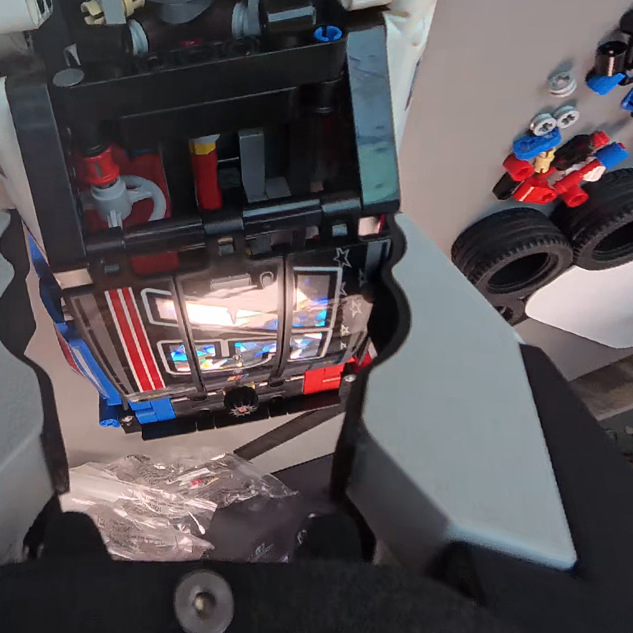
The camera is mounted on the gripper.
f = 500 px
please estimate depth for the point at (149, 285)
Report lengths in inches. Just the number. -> 4.1
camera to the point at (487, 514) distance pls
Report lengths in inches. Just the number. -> 2.8
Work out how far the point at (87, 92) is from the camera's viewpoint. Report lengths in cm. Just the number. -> 7.9
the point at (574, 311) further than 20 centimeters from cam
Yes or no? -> yes
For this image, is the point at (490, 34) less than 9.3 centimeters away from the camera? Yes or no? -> no
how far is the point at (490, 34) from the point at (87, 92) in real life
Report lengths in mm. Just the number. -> 129
